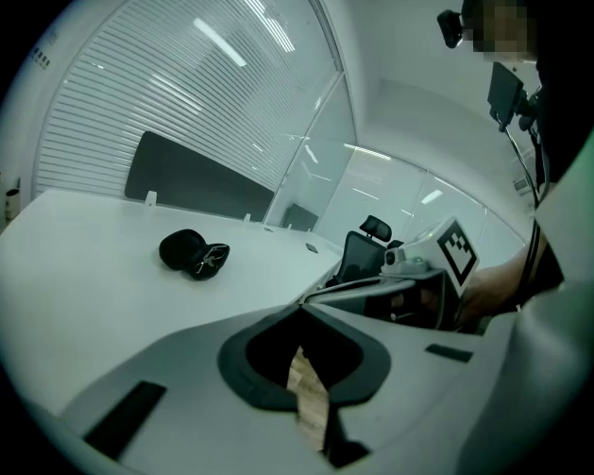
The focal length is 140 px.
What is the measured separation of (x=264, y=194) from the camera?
862 mm

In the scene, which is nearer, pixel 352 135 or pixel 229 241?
pixel 229 241

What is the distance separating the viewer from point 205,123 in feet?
1.378

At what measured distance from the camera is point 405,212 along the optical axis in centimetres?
163.5

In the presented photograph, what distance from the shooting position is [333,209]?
6.619 feet

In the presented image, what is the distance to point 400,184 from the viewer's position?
1.662 m

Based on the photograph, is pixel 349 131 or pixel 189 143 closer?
pixel 189 143

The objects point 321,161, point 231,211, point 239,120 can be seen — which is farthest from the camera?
point 321,161

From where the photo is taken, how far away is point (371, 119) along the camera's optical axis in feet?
5.654

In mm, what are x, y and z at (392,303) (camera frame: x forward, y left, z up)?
(103, -82, -57)

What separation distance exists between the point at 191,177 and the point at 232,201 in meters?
0.252

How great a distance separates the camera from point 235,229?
2.075 ft

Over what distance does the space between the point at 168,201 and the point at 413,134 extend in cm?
283.2

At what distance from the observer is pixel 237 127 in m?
0.542

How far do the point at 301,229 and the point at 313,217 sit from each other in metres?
0.270

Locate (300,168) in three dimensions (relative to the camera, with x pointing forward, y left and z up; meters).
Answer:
(1.075, -0.030, 0.553)

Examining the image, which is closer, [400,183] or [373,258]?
[373,258]

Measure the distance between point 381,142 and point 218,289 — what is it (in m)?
2.523

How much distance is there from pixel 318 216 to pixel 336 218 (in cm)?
28.7

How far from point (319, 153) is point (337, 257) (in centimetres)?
94.6

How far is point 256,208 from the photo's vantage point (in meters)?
0.863

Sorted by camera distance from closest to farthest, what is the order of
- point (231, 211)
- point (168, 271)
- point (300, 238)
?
1. point (168, 271)
2. point (231, 211)
3. point (300, 238)

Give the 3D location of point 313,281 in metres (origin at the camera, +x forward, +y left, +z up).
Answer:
(0.499, -0.061, -0.160)
